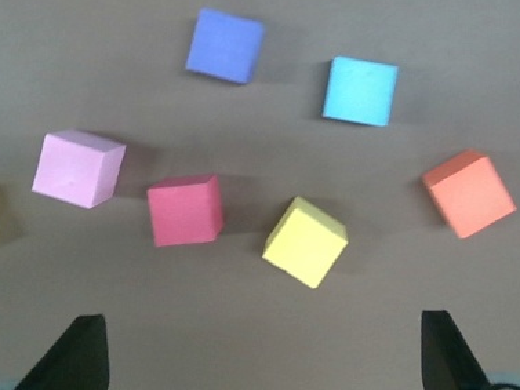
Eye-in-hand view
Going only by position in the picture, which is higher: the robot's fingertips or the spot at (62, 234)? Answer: The spot at (62, 234)
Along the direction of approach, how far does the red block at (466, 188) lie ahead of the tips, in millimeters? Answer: 362 mm
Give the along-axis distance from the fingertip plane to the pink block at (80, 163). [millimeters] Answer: 368 mm
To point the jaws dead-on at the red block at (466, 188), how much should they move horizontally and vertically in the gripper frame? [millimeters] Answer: Right by 180 mm; down by 43 mm
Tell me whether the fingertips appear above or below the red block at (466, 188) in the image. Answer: Below
